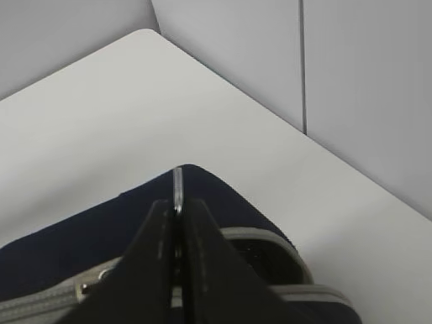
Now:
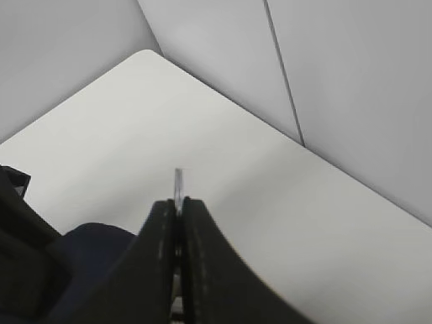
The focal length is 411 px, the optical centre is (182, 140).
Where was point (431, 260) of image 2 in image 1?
[423, 245]
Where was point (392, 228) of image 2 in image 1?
[389, 215]
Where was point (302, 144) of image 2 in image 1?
[304, 135]
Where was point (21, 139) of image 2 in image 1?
[11, 103]
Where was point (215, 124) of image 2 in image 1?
[219, 108]
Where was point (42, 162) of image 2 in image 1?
[35, 128]
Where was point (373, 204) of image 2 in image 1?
[371, 193]
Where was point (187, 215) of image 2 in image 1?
on the gripper
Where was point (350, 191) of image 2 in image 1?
[350, 180]
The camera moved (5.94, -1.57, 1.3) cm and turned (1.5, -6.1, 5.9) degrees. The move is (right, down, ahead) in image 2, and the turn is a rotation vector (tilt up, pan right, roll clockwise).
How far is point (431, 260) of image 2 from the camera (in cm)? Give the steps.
Same point in image 1: (423, 245)
Lens distortion: small
Corrected for the turn = (423, 245) rotated by (-1.5, 6.1, -5.9) degrees = (499, 235)
Parallax in x = 499 − 431 = 68 px
Pixels from centre = 499 − 182 = 317 px
Depth = (focal length × move right − pixels from centre × move ahead) / parallax = (411 × 5.94 − 317 × 1.3) / 68 = (2441.34 − 412.1) / 68 = 2029.24 / 68 = 29.8 cm
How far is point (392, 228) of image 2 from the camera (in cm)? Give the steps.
Same point in image 1: (389, 215)
Lens distortion: small
Corrected for the turn = (389, 215) rotated by (-1.5, 6.1, -5.9) degrees = (456, 206)
Parallax in x = 456 − 392 = 64 px
Pixels from centre = 456 − 182 = 274 px
Depth = (focal length × move right − pixels from centre × move ahead) / parallax = (411 × 5.94 − 274 × 1.3) / 64 = (2441.34 − 356.2) / 64 = 2085.14 / 64 = 32.6 cm
